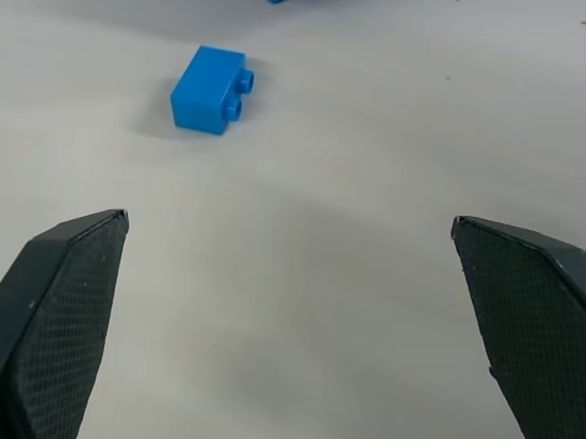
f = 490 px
**the blue block, width**
Around 2.6 cm.

**Let me know the depth of the blue block.**
Around 18.3 cm.

